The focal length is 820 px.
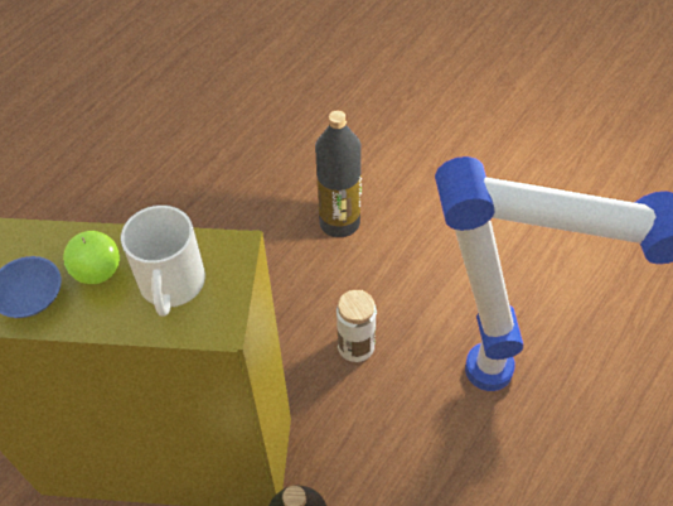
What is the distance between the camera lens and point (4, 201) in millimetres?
1810

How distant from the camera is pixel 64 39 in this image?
83.56 inches

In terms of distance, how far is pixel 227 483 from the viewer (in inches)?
51.01

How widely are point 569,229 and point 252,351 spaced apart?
0.45m

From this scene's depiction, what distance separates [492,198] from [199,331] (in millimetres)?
419

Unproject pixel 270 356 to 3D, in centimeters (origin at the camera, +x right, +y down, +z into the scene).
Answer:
(-9.5, 14.8, 117.1)

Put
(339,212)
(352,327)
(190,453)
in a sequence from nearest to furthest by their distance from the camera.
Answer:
(190,453) → (352,327) → (339,212)

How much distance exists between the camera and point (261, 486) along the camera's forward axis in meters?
1.29

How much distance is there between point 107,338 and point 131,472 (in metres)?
0.43

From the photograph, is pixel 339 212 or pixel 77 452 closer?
pixel 77 452

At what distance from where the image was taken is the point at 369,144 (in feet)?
6.20

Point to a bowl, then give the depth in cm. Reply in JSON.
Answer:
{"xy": [24, 287], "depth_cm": 98.7}

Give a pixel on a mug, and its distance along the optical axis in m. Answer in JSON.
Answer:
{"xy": [159, 242], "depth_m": 0.993}

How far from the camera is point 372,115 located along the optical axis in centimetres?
194.2

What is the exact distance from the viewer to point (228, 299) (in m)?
0.98

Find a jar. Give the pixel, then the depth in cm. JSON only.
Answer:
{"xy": [356, 326], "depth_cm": 145.2}

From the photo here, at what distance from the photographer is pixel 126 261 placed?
1.01 m

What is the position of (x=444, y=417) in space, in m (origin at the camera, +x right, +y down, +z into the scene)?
(0.196, 0.298, 1.493)

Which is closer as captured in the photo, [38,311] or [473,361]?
[38,311]

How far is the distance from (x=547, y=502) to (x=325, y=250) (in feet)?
2.16
